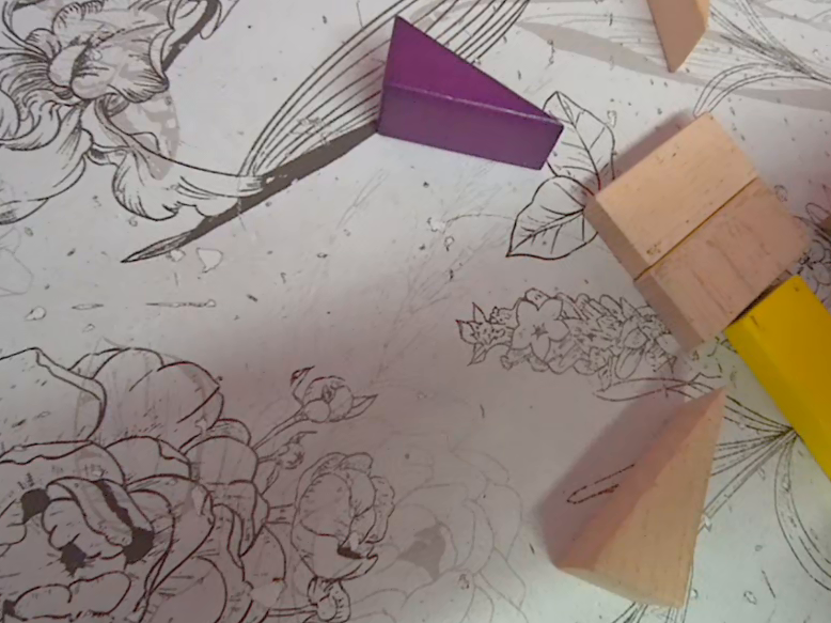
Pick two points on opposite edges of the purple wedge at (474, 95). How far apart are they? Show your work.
Physical size ≈ 5.2 cm
Opposite edges: (383, 75), (547, 112)
Size in the image = √((547 - 383)² + (112 - 75)²) = 168 px
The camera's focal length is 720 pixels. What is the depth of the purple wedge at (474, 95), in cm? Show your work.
Depth = focal length × physical size / size in the image = 720 × 5.2 / 168 = 22.3 cm
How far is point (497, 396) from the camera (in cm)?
22.6
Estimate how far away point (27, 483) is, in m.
0.19
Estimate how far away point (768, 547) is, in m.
0.23
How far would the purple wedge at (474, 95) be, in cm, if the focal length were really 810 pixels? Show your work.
Depth = focal length × physical size / size in the image = 810 × 5.2 / 168 = 25.1 cm
